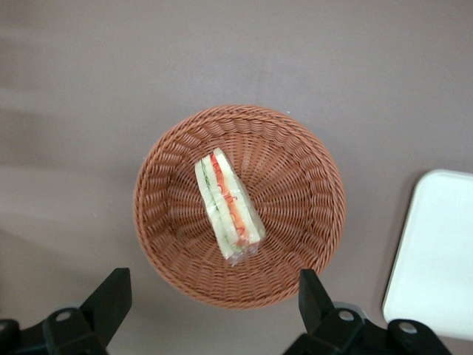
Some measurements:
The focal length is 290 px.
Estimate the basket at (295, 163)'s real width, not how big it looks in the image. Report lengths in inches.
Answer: 11.4 in
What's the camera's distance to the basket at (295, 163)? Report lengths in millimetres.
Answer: 426 mm
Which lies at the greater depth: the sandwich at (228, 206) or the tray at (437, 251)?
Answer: The tray
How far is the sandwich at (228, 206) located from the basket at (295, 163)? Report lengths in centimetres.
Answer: 13.6 cm
